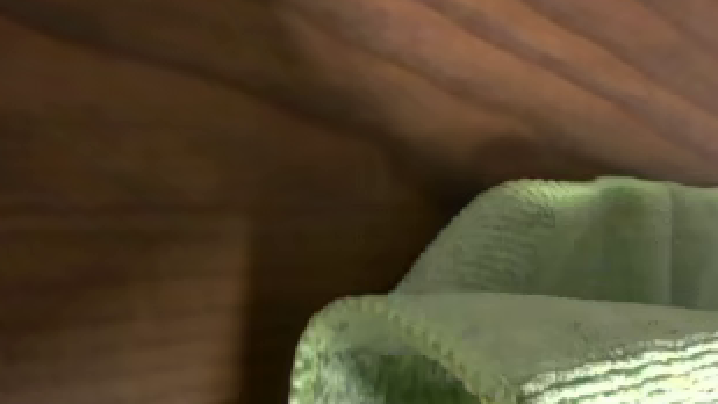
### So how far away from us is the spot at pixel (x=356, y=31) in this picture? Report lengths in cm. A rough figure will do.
14

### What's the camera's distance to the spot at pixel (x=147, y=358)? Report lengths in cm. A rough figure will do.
12

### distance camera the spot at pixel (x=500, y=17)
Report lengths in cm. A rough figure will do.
16

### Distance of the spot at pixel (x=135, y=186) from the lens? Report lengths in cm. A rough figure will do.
12

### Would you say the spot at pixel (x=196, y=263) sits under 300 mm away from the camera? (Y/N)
Y.

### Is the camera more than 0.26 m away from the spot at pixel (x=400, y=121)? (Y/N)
N.

